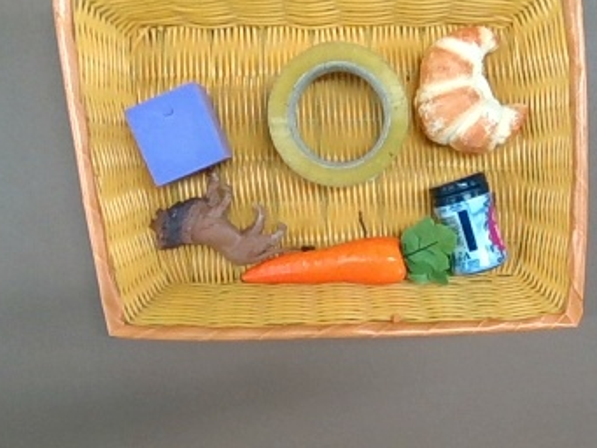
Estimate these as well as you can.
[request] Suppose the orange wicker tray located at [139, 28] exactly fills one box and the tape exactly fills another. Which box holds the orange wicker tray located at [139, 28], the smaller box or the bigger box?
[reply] The bigger box
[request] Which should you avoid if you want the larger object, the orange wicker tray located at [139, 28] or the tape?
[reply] The tape
